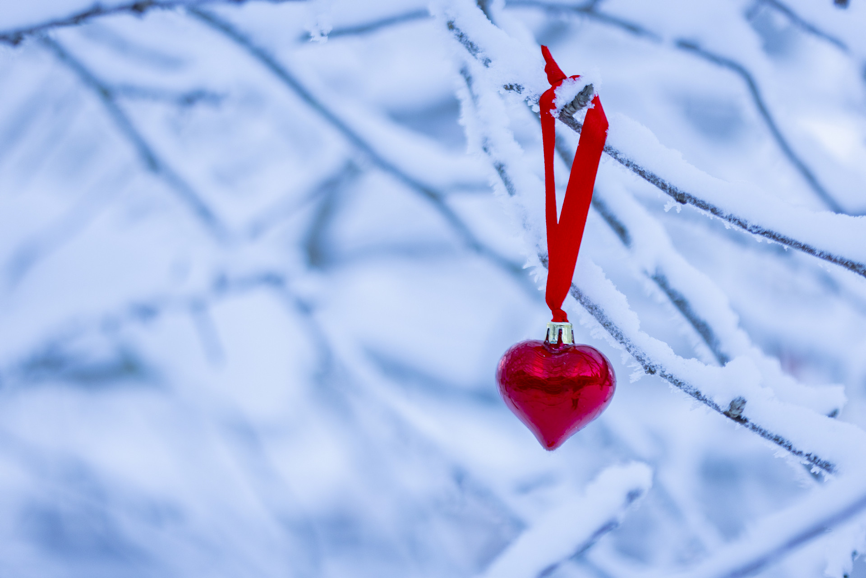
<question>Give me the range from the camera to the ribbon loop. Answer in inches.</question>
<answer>8.8 inches</answer>
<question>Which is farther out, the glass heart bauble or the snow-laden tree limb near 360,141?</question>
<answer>the snow-laden tree limb</answer>
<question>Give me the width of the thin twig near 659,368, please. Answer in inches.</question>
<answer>0.2 inches</answer>
